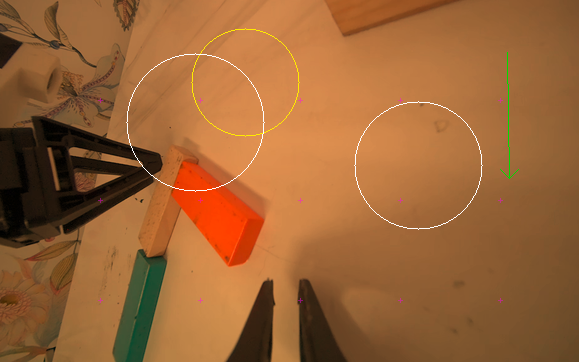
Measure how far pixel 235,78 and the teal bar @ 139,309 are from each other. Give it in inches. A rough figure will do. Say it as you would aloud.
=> Seven inches.
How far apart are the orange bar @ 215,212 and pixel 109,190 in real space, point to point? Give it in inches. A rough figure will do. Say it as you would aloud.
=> Three inches.
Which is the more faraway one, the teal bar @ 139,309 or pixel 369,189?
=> The teal bar @ 139,309.
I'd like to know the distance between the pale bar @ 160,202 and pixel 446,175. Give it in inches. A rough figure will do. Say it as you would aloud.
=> Seven inches.
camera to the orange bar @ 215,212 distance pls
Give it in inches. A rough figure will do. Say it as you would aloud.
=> Five inches.
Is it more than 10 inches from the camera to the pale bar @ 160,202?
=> No.
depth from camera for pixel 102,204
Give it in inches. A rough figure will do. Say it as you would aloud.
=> Seven inches.
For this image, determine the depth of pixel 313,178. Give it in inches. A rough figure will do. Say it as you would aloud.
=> Four inches.
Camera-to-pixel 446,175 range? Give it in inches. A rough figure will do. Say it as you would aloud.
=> Three inches.
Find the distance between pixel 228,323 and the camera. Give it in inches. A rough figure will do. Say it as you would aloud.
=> Five inches.
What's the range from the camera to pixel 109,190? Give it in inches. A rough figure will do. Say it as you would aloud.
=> Five inches.
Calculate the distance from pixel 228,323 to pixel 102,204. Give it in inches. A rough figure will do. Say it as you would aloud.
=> Six inches.
